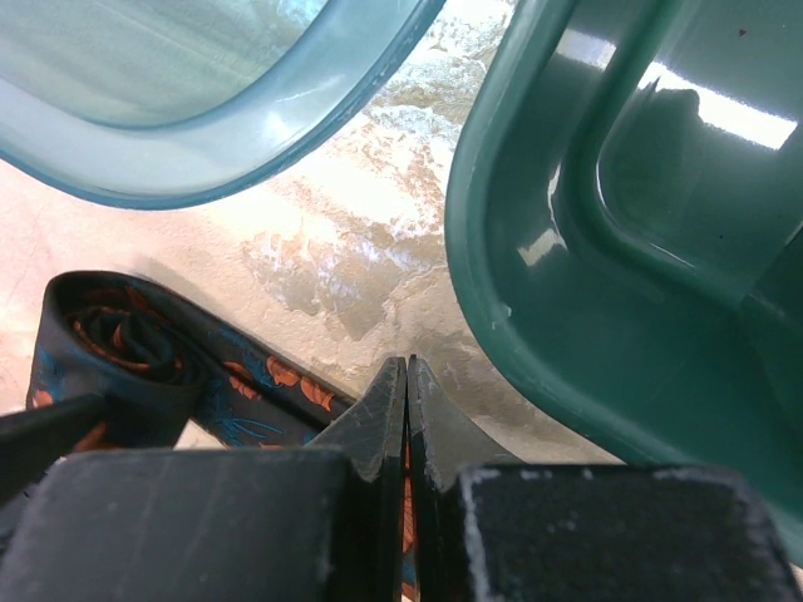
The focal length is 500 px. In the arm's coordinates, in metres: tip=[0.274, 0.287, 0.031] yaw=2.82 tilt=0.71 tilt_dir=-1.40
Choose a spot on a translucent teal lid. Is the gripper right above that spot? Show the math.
Translucent teal lid: at (141, 103)
Going straight down, the gripper lands at: (429, 347)
Offset right in the picture ≈ -0.113 m
Offset up in the picture ≈ 0.083 m
Picture right, in the arm's axes = (cos(yaw), sin(yaw)) = (cos(2.82), sin(2.82)) = (-0.949, 0.316)
Picture up, in the arm's axes = (-sin(yaw), cos(yaw)) = (-0.316, -0.949)
Move = offset right · picture right + offset up · picture up = -0.113 · (-0.949, 0.316) + 0.083 · (-0.316, -0.949) = (0.081, -0.114) m
Goal = tip + move = (0.274, 0.287) + (0.081, -0.114) = (0.355, 0.173) m
Length of the move = √(0.081² + (-0.114)²) = 0.140 m
Lined up (within 0.02 m)? 0.140 ≥ 0.02, so no
